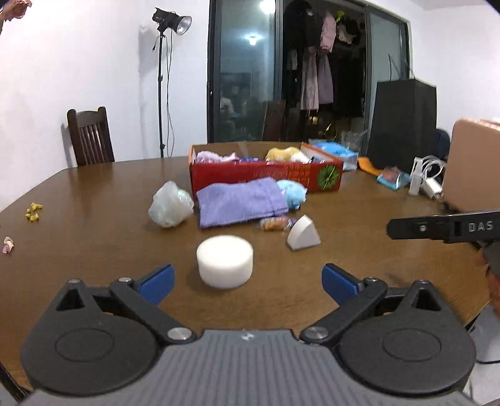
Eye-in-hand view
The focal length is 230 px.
> Depth-wise, which is further back, the black speaker at (x=402, y=125) or the white round sponge at (x=224, y=261)? Use a full sentence.
Of the black speaker at (x=402, y=125) and the white round sponge at (x=224, y=261), the camera is farther from the black speaker.
> For my lab report, what is the width of the white round sponge at (x=224, y=261) in millimetres? No need to be exact. Use a full sentence.
The true width of the white round sponge at (x=224, y=261) is 57 millimetres.
> Figure out whether the blue plush at (x=294, y=197) or the white wedge sponge at (x=303, y=234) is nearer the camera. Use a full sentence.
Looking at the white wedge sponge at (x=303, y=234) and the blue plush at (x=294, y=197), what sits nearer the lens is the white wedge sponge.
> Estimate the distance from the camera to the purple cloth pouch at (x=241, y=206). (in millimetres) No need to be exact. Use a full sentence.
The distance from the camera to the purple cloth pouch at (x=241, y=206) is 351 millimetres.
> How far away does the red cardboard box at (x=263, y=169) sit from the point where this was shot in millimetres? No need to be exact. Use a full sentence.
From the viewpoint of this photo, the red cardboard box at (x=263, y=169) is 434 millimetres away.
